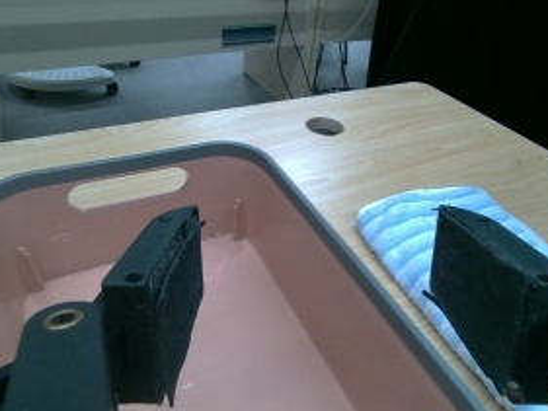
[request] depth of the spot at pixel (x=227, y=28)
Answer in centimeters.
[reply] I'd estimate 146.1 cm.
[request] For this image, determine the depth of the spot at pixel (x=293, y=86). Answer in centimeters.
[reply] Its depth is about 177.4 cm.
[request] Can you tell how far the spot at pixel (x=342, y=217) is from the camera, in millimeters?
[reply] 401 mm.
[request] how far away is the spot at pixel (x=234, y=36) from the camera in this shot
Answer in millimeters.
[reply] I'd say 1487 mm.
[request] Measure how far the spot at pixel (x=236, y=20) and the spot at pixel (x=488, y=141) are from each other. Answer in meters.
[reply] Around 1.136 m, point to point.
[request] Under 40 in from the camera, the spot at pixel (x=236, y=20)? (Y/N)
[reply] N
